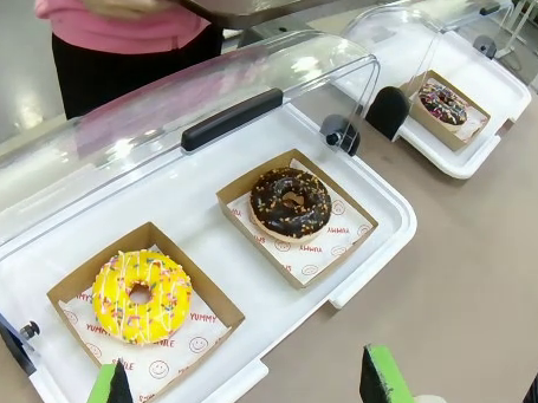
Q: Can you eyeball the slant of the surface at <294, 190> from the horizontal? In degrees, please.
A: approximately 6°
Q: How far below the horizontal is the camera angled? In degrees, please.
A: approximately 52°
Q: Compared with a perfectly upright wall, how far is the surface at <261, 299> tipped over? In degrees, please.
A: approximately 88°
